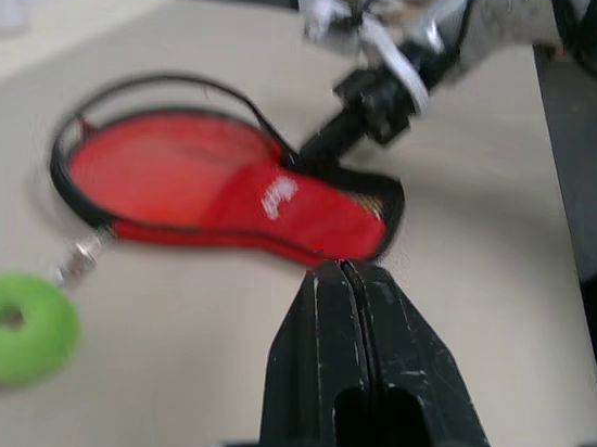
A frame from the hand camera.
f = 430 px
The spot at 570,284 vs the spot at 223,428, which is nearer the lens?
Answer:
spot at 223,428
For this image, determine the depth of the spot at 308,245. (Unit: cm) Just the number.
Answer:
28.8
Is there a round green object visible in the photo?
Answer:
Yes, there is.
I want to know how far the spot at 109,243 is from the case at 207,187. (Unit: cm) Just the number.
Answer:
8.4
the spot at 109,243 vs the case at 207,187, which is further away
Answer:
case at 207,187
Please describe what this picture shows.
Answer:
A blurry view of a pale surface shows a red and black case, a round green object at the left, black gripper jaws in the foreground and part of a robotic arm at the top right.
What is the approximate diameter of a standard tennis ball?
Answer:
A standard tennis ball is approximately 6.7 centimetres in diameter.
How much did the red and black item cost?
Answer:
The photo cannot show its price.
